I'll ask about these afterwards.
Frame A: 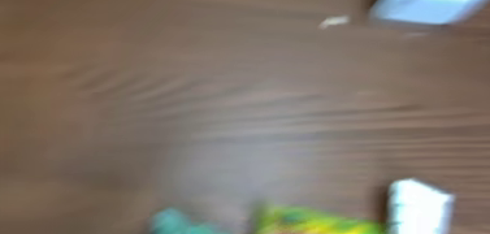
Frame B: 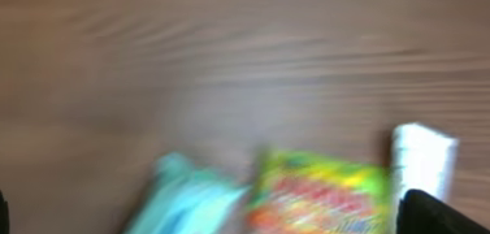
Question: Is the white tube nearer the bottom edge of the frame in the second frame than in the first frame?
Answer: no

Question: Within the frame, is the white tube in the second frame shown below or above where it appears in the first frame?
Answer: above

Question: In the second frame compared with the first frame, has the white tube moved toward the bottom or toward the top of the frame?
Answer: toward the top

